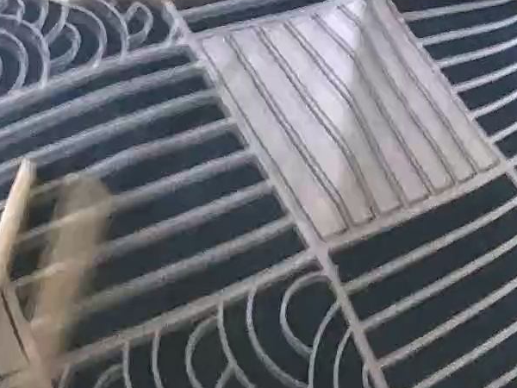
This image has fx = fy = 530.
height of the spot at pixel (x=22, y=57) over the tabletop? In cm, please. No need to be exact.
0 cm.
